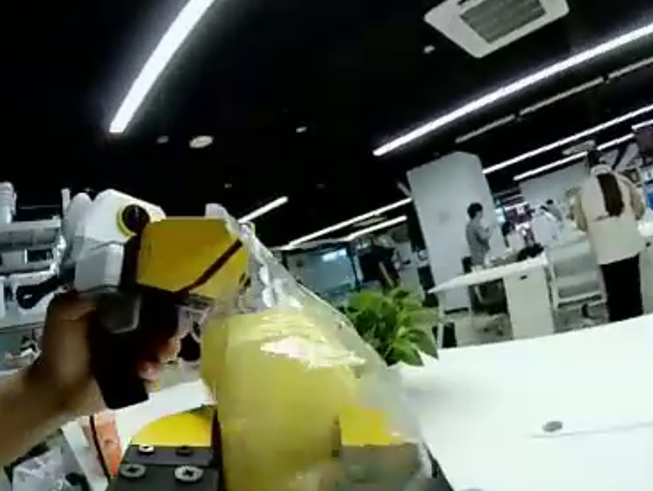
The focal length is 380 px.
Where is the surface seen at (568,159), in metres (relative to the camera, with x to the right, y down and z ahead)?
(4.202, -1.427, 5.377)

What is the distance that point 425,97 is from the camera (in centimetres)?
365.5

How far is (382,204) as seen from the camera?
6212 mm

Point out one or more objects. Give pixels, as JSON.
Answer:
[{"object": "bench", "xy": [632, 447]}, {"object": "bagged yellow block", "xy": [272, 420]}]

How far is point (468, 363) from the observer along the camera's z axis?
105.3 cm

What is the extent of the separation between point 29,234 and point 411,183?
5.521 m

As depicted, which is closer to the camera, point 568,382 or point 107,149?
point 568,382

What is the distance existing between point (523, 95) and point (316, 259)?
377.6 cm

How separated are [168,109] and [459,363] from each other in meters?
2.855

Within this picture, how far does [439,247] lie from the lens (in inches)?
229.76

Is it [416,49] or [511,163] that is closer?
[416,49]

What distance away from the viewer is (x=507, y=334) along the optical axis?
3.494 meters

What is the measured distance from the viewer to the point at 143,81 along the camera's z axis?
6.738 ft

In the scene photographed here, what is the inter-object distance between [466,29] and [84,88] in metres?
2.718

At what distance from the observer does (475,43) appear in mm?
2266

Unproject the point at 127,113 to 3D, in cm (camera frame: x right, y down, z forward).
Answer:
(-143.5, -98.3, 236.0)

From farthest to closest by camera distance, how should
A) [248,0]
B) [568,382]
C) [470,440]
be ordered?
[248,0]
[568,382]
[470,440]

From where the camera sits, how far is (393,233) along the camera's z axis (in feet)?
20.111
